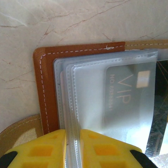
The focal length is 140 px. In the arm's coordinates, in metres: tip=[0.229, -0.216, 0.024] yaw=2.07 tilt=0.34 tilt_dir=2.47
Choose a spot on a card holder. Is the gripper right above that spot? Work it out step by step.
Card holder: at (49, 91)
Spot straight below the gripper: (72, 136)
Error right in the picture: about -0.014 m
Error up in the picture: about 0.034 m
Picture right, in the arm's axes = (cos(yaw), sin(yaw)) = (cos(2.07), sin(2.07)) = (-0.479, 0.878)
Picture up, in the arm's axes = (-sin(yaw), cos(yaw)) = (-0.878, -0.479)
Move = error right * picture right + error up * picture up = -0.014 * (-0.479, 0.878) + 0.034 * (-0.878, -0.479) = (-0.023, -0.029) m
New position = tip + move = (0.229, -0.216) + (-0.023, -0.029) = (0.206, -0.245) m
Distance to move = sqrt((-0.023)^2 + (-0.029)^2) = 0.037 m
Lined up (within 0.02 m)? 0.037 >= 0.02, so no
